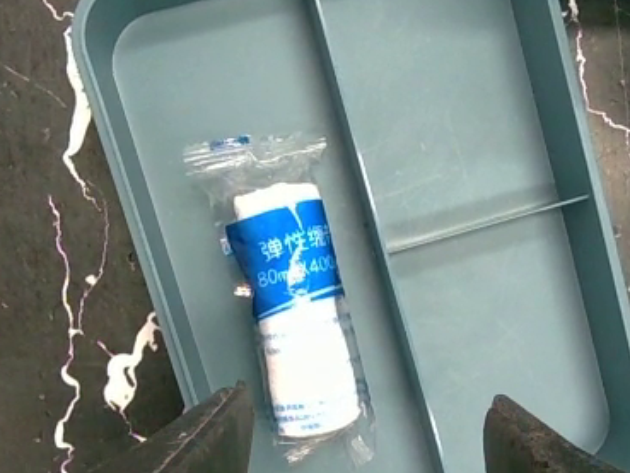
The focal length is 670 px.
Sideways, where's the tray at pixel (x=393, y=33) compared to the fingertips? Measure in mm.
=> Maybe 8 mm to the right.
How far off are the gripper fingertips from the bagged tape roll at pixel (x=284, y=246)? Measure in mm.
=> approx 84 mm
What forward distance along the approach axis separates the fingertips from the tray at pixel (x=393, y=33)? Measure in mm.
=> Close to 155 mm.
